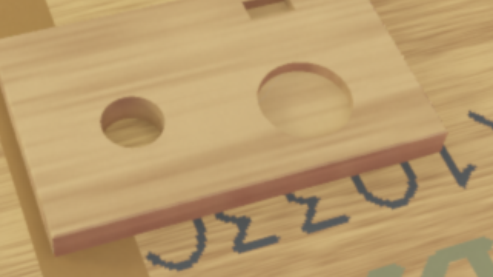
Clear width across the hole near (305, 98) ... 23mm
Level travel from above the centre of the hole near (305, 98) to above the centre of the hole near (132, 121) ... 42mm
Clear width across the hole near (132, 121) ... 15mm
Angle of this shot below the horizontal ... 53 deg
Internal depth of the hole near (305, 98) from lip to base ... 4mm
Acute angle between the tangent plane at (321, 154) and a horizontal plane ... 1 deg
